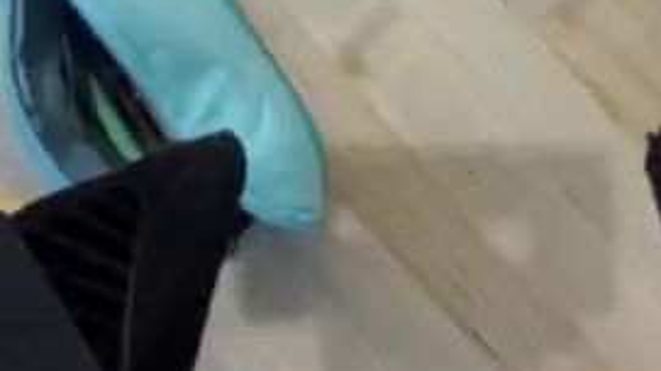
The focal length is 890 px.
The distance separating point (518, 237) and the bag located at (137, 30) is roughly 224 millimetres.
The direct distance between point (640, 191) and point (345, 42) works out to 179 millimetres.
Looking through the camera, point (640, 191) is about 473 millimetres away.
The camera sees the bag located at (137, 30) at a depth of 372 millimetres.
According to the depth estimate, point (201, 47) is 381 millimetres from the camera.
